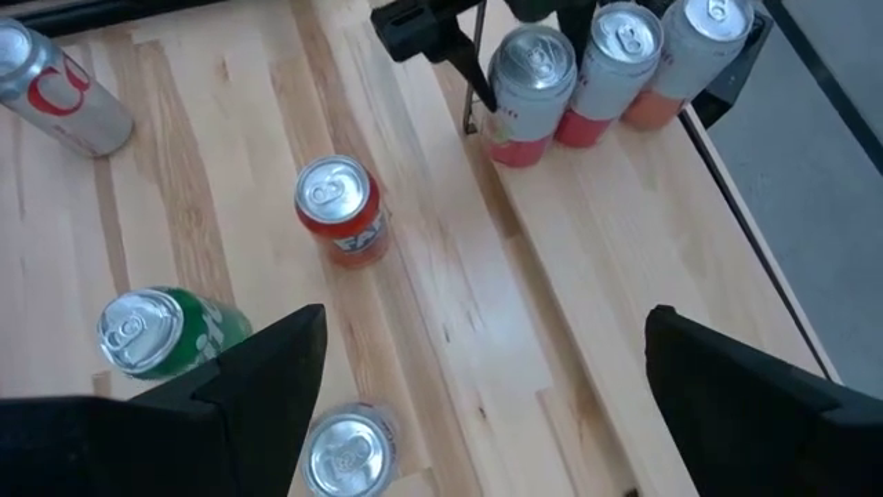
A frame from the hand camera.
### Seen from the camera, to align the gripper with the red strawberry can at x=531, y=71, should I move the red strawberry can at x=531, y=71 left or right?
left

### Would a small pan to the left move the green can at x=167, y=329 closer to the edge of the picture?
no

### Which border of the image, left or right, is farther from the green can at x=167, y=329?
right

